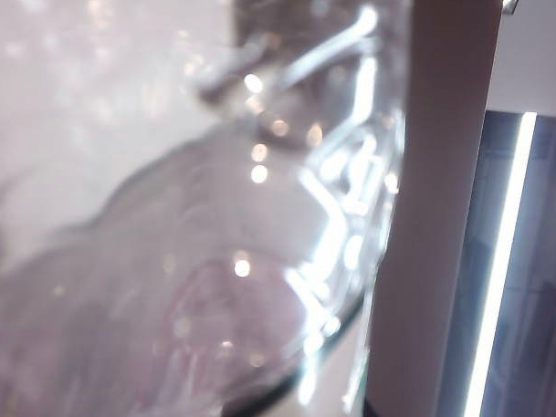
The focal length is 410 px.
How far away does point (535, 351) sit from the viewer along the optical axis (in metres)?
2.815

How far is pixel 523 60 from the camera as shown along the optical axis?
4.769 feet

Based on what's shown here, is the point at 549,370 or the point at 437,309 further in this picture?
the point at 549,370

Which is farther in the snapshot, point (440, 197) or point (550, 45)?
point (550, 45)

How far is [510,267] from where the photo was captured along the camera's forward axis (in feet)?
9.255

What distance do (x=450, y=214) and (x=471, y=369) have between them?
3.085 meters

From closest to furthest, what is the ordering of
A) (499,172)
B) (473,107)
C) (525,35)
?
(473,107)
(525,35)
(499,172)

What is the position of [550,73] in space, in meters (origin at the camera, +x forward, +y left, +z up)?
(1.468, -0.967, 0.479)

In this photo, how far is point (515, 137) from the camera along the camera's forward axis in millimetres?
2548

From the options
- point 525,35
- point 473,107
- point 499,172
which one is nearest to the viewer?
point 473,107

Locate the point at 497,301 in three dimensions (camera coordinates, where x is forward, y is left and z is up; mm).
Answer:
(2857, -1496, -636)

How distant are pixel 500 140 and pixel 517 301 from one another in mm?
1107

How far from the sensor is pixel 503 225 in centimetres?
270.1

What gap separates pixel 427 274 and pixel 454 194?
0.310 ft

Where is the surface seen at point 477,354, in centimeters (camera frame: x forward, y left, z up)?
(300.9, -142.9, -104.9)

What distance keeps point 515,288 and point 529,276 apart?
5.48 inches

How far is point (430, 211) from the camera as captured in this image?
457 millimetres

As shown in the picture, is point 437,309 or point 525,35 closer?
point 437,309

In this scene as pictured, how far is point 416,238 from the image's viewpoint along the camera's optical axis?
46.1 centimetres

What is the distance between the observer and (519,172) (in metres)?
2.571

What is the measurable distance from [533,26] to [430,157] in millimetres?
1349

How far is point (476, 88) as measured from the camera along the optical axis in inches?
17.06

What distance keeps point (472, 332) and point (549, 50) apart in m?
2.169
